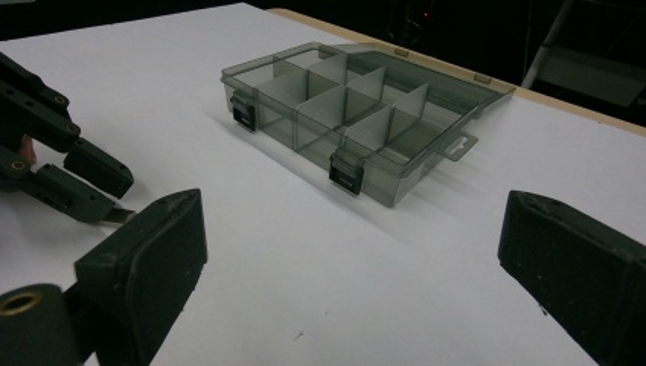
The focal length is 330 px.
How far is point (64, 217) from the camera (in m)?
0.21
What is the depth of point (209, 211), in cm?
22.6
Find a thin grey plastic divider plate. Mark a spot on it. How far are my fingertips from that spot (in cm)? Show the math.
Where the fingertips would meet: at (348, 201), depth ≈ 11.2 cm
Thin grey plastic divider plate: at (375, 133), depth ≈ 26.9 cm
Forward = object depth - fingertip depth = 26.9 - 11.2 = 15.7 cm
Right of the fingertips ≈ 3.4 cm
Down from the fingertips ≈ -4.6 cm
Total distance = √(forward² + right² + down²) = √(15.7² + 3.4² + (-4.6)²) = 16.7 cm
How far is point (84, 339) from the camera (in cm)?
5.6
